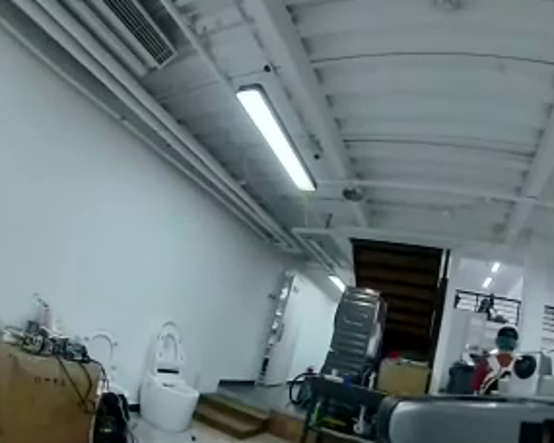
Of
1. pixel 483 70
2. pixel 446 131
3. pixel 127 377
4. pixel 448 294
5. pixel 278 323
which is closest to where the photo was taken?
pixel 483 70

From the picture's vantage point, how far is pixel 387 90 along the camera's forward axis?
6.573 feet

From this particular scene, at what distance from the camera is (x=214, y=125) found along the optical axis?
3058 mm

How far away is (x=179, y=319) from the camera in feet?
10.499

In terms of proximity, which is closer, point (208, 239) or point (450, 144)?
point (450, 144)

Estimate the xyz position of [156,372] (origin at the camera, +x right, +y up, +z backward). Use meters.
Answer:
(-1.280, -1.415, -2.684)

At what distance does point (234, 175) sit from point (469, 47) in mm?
2789

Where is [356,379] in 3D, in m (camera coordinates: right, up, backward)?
(0.852, -1.770, -2.870)

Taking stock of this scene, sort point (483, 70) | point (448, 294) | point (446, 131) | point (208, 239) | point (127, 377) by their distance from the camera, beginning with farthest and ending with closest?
point (208, 239)
point (448, 294)
point (127, 377)
point (446, 131)
point (483, 70)

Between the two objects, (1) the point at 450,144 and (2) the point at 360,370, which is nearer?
(1) the point at 450,144

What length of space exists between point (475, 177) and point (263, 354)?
13.203 ft

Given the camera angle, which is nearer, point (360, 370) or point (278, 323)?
point (360, 370)

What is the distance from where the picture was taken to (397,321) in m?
4.169

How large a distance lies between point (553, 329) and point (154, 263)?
342.50 inches

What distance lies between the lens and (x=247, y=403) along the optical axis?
10.846 ft

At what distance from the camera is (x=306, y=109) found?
2.253m

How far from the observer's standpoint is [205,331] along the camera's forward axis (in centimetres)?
350.4

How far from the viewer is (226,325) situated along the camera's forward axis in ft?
12.573

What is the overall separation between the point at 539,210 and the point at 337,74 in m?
2.245

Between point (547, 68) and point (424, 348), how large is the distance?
12.983ft

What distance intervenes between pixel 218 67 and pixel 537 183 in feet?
8.348

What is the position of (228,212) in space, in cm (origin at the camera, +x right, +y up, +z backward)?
(-62.3, 11.9, -395.0)

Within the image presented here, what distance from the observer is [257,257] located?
14.647 ft
